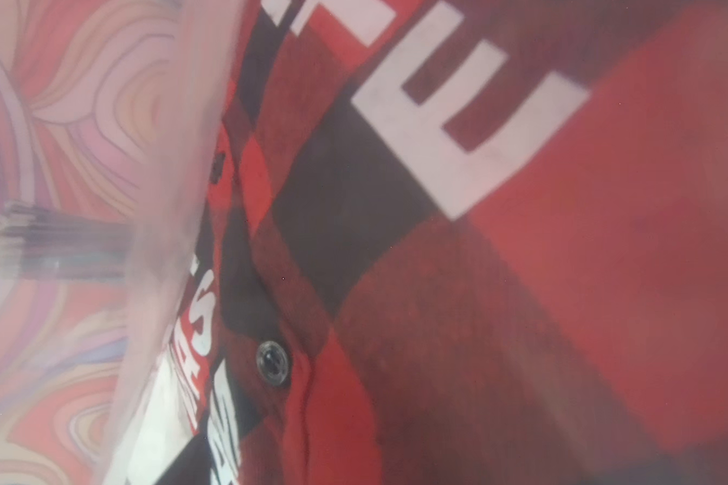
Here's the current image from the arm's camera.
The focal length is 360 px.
which way to nudge the arm for the red-and-black plaid shirt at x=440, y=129, left or right
The answer is right.
In the wrist cam, what up/down offset separates the end effector's pointing axis from the red-and-black plaid shirt? [mm]
Jog 73mm up.
